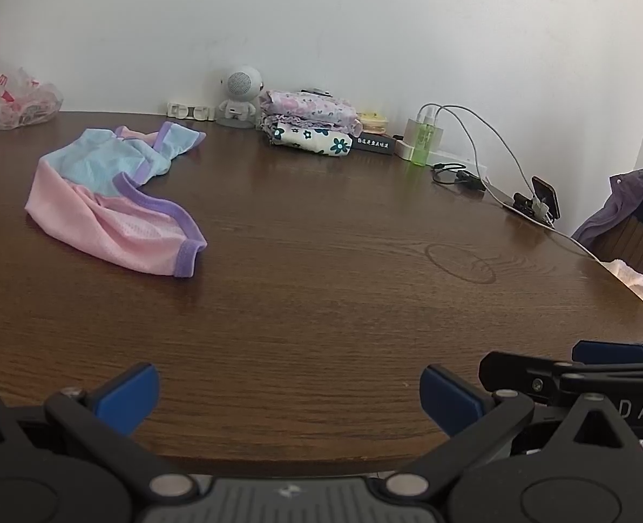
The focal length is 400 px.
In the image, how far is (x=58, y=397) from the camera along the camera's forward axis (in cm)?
7.9

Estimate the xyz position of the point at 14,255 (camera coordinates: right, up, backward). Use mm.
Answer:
(-218, 6, -226)

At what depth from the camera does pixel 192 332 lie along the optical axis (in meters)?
0.210

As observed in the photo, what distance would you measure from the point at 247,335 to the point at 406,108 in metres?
0.815

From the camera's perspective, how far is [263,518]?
0.165 ft

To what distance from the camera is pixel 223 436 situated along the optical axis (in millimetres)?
155

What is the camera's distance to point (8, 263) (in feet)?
0.711

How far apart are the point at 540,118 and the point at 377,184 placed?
70.6 centimetres

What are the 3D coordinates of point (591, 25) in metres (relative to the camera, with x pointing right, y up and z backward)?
(0.812, 0.696, -0.829)

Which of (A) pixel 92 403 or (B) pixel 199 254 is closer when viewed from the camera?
(A) pixel 92 403

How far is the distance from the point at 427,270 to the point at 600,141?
110.6 cm

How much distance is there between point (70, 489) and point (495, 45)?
1.092m

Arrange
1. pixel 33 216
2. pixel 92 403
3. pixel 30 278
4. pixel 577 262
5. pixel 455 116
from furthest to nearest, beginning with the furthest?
1. pixel 455 116
2. pixel 577 262
3. pixel 33 216
4. pixel 30 278
5. pixel 92 403

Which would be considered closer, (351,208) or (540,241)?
(351,208)

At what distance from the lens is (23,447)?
0.055m

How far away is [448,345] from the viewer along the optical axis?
0.253m

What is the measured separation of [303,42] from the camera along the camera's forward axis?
0.776 m

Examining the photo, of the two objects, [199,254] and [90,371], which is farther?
[199,254]

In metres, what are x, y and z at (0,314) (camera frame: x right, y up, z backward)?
(-0.182, -0.029, -0.173)

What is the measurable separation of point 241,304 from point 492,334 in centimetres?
18.3

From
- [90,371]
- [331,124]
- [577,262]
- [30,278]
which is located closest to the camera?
[90,371]

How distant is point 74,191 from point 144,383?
0.244 m

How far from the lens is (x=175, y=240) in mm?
251
